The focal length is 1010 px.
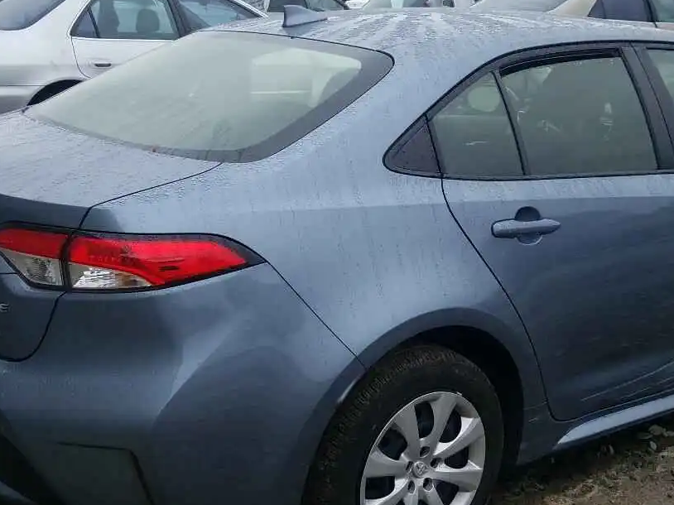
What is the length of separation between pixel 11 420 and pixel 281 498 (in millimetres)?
703

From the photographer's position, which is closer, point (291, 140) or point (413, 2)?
point (291, 140)

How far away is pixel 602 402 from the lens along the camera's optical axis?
130 inches

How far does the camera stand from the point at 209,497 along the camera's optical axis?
2.55m

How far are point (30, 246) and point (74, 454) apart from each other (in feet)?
1.71

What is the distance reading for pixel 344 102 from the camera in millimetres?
2892

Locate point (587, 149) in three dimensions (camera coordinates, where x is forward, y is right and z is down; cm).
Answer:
(327, 81, -33)

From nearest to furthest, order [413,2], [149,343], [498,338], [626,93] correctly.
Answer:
[149,343]
[498,338]
[626,93]
[413,2]

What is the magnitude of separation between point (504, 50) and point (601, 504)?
60.8 inches

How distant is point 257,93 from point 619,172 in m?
1.21

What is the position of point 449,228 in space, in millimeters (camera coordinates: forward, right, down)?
(2818, 313, -69)

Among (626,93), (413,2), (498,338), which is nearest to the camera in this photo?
(498,338)

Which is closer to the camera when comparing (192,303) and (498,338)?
(192,303)

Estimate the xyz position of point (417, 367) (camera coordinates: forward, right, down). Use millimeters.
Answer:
(2729, 217, 310)

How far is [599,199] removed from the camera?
3.18 meters

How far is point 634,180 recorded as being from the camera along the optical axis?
3.32 metres

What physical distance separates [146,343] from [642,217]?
67.2 inches

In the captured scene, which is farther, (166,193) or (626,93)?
(626,93)

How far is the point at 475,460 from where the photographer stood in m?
2.99

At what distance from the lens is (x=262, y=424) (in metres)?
2.52

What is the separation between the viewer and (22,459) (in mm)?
2531

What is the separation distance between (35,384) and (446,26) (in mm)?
1776

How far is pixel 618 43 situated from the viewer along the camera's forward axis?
3.51m
